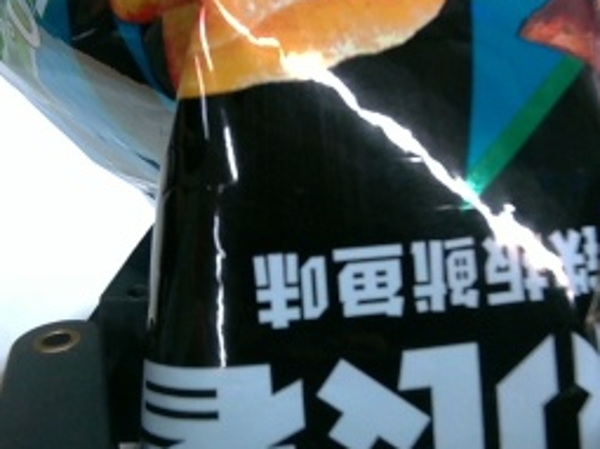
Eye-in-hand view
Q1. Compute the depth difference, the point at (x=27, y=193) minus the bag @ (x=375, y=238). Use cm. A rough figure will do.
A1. 25 centimetres

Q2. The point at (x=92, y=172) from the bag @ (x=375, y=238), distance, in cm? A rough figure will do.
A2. 31 centimetres

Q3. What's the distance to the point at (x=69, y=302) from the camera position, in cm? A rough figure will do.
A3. 28 centimetres

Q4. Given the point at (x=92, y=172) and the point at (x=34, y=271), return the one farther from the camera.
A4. The point at (x=92, y=172)

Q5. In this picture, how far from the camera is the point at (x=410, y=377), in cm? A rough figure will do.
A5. 6 centimetres

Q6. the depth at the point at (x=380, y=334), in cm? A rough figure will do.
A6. 6 centimetres

